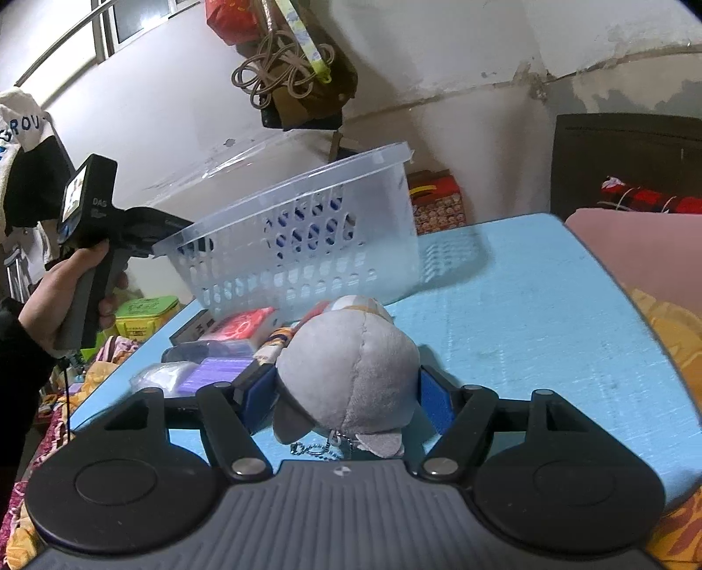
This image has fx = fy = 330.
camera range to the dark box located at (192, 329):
0.323 meters
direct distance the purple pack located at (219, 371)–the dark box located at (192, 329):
0.141 meters
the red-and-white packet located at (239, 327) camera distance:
0.293 meters
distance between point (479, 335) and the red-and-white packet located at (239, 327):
0.208 meters
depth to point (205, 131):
0.943 meters
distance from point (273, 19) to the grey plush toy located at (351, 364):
0.934 meters
